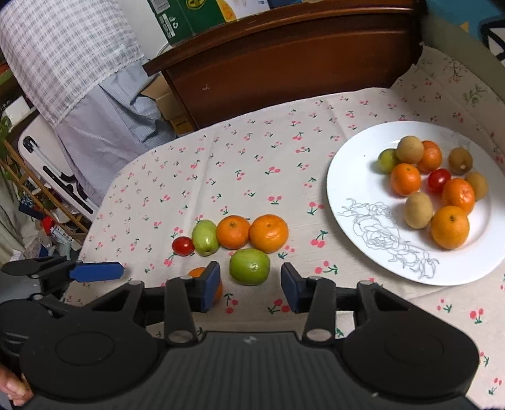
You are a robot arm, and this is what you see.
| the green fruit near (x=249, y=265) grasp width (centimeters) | 3 |
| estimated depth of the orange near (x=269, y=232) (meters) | 0.19 |
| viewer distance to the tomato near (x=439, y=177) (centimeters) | 16 |
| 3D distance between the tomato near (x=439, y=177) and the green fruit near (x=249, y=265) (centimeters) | 18 |
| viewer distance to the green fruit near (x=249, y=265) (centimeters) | 17 |
